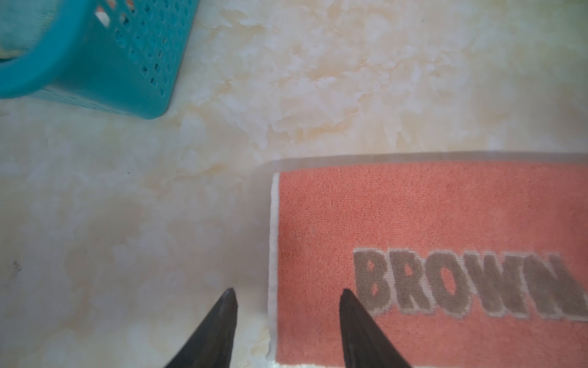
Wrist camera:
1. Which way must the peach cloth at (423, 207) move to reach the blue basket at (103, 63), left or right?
Left
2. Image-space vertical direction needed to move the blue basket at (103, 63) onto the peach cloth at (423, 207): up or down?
Down
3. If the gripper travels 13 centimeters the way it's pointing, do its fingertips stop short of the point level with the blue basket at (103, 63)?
No
